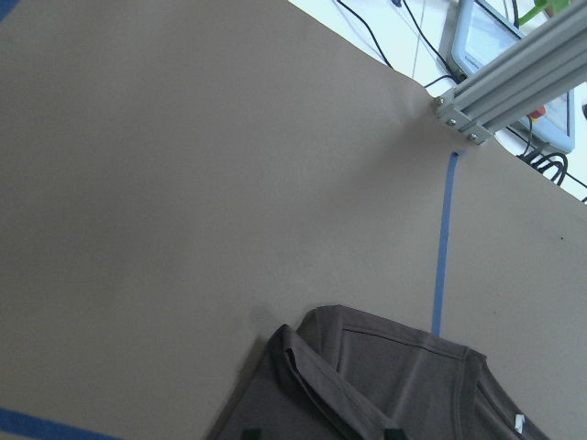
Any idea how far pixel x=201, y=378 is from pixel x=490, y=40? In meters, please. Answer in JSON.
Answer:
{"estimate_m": 0.760}
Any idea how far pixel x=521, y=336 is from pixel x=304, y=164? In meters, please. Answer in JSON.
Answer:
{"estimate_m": 0.276}
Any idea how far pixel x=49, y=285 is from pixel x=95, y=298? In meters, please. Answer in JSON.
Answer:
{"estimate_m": 0.026}
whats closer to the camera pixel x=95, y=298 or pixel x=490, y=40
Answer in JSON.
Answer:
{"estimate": "pixel x=95, y=298"}
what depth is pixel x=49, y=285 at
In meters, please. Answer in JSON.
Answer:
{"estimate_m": 0.241}
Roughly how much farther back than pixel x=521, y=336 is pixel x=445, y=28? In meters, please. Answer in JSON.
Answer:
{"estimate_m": 0.322}
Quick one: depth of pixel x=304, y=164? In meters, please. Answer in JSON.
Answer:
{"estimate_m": 0.359}
